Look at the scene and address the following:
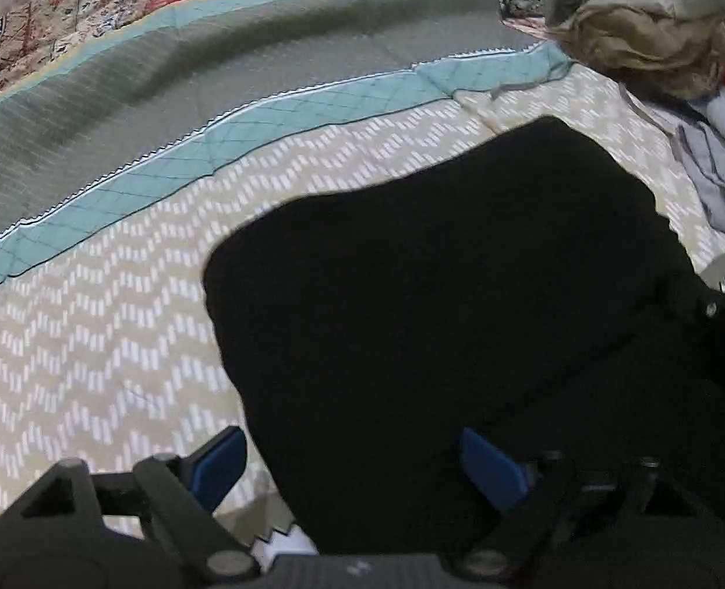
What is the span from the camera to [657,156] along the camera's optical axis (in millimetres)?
312

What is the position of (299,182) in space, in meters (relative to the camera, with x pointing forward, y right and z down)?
(0.312, -0.046, -0.083)

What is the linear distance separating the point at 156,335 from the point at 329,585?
229 mm

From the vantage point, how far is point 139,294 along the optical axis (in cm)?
27.2

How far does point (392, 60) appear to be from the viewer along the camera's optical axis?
1.493 feet

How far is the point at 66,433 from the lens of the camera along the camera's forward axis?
0.209m

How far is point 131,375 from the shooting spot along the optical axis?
23.1 cm

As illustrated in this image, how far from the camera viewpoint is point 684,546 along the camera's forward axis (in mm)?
50

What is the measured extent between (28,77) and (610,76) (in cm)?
74.3

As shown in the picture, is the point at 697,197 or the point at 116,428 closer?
the point at 116,428

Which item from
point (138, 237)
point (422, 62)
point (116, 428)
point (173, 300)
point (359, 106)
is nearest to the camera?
point (116, 428)

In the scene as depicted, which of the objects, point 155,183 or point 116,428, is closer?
point 116,428

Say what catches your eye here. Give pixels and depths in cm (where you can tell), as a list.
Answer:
- chevron bedspread [56,352]: 24.9 cm
- black pants [452,293]
- grey-teal quilt [173,78]: 45.1 cm

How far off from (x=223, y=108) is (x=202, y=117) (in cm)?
2.4

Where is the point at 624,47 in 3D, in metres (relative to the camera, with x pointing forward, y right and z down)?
(0.352, 0.281, -0.275)

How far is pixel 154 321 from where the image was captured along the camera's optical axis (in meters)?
0.254

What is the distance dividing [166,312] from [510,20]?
2.096 feet

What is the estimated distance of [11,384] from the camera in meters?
0.234
